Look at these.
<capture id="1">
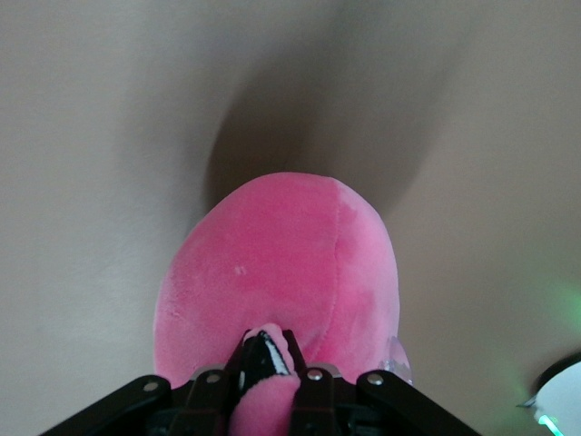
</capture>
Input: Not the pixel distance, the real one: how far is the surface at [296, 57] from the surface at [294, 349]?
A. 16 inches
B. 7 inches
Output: B. 7 inches
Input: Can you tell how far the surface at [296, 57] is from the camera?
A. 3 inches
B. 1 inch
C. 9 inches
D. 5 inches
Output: C. 9 inches
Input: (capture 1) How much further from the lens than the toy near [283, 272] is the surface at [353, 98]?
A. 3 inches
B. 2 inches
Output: A. 3 inches
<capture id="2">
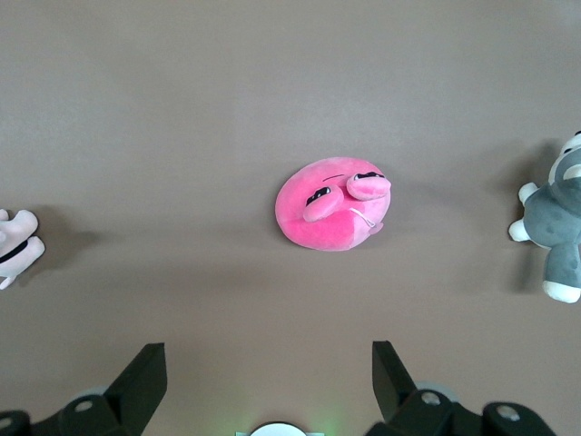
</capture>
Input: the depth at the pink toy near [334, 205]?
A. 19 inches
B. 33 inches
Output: A. 19 inches
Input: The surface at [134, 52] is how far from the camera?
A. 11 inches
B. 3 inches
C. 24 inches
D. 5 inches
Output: C. 24 inches
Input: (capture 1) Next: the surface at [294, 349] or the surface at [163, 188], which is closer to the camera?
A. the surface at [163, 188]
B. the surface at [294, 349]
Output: B. the surface at [294, 349]
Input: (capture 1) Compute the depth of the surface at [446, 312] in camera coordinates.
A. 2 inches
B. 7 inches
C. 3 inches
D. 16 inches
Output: D. 16 inches
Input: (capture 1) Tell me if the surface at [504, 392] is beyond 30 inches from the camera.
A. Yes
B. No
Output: B. No
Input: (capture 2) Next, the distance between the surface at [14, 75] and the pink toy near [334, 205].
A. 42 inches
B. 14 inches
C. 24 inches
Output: C. 24 inches
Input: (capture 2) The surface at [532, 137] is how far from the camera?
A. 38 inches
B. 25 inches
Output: B. 25 inches
